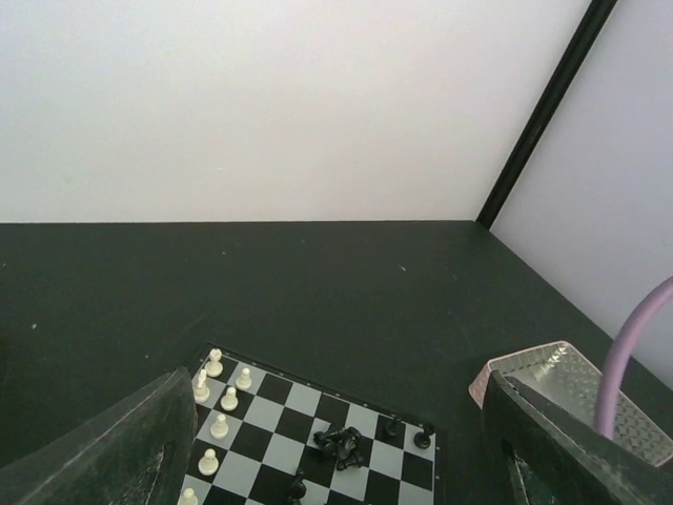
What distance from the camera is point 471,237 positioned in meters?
0.879

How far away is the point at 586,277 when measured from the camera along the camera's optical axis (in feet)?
2.591

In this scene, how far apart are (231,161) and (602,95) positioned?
0.681 metres

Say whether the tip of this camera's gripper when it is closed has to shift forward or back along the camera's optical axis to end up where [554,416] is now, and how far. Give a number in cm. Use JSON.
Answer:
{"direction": "back", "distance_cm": 2.6}

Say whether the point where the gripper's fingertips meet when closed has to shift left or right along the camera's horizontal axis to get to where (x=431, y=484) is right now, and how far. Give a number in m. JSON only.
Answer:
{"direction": "right", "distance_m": 0.089}

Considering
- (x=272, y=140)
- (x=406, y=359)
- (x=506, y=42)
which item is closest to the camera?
(x=406, y=359)

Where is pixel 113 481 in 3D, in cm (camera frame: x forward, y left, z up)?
(6.3, 3.5, -3.5)

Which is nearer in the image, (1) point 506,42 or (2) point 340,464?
(2) point 340,464

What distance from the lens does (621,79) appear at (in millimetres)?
722

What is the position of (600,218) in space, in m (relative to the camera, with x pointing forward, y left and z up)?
(0.763, -0.492, 0.070)

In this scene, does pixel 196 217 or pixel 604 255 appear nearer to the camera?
pixel 196 217

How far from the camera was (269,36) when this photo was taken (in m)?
0.563

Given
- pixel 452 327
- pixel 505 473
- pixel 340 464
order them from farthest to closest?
pixel 452 327 > pixel 340 464 > pixel 505 473

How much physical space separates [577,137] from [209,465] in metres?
0.837

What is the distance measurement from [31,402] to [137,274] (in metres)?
0.197

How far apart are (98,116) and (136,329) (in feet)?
0.970

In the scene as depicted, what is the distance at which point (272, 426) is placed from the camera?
0.393 meters

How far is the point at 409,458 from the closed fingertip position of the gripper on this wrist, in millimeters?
358

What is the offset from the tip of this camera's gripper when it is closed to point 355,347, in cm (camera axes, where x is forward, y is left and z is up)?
(43.2, -2.3, -8.5)

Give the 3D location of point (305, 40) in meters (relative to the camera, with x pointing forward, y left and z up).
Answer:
(0.585, 0.046, 0.307)

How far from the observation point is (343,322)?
1.839ft

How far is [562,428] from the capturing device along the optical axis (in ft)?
0.215

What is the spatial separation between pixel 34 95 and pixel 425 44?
1.832 feet

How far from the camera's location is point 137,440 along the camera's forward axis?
0.069 m

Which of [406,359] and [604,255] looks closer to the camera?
[406,359]

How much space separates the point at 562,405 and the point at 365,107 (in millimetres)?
537

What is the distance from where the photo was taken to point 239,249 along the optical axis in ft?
2.062
